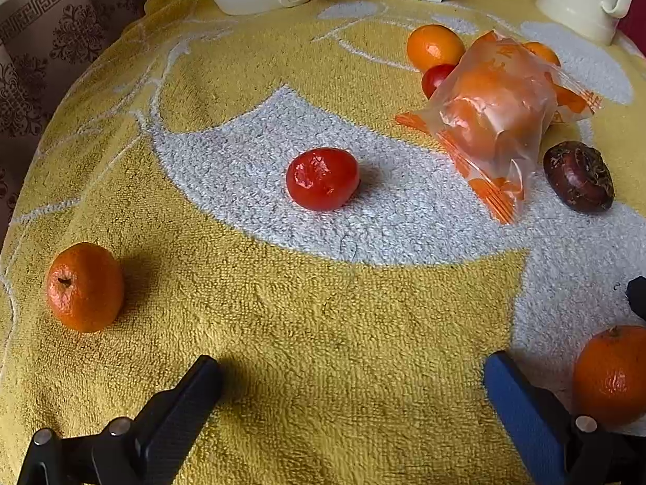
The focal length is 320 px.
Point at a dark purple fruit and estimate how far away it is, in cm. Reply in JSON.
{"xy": [577, 171], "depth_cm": 12.1}
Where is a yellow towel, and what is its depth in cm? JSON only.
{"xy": [356, 464], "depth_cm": 9.1}
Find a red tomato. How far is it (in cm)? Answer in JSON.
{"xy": [321, 179], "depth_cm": 11.9}
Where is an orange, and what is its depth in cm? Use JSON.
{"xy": [83, 282], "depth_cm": 9.6}
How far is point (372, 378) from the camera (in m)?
0.106
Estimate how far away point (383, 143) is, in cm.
15.3
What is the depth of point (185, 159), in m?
0.154
